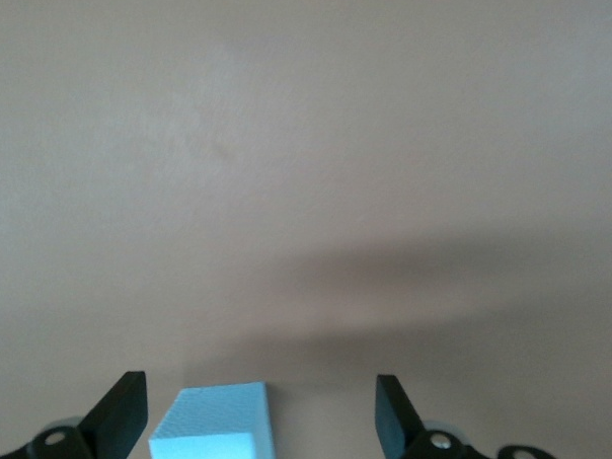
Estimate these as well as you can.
1. In the eye-in-hand camera, how far vertically is the blue block from the gripper's approach line (inches)?
1.7 inches down
2. Is the blue block on the gripper's right or left side?
left
